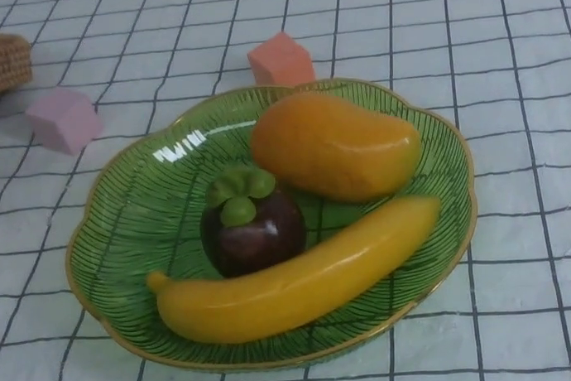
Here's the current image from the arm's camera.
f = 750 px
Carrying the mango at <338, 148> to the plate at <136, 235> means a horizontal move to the left in the frame.
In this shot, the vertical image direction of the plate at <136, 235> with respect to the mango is down.
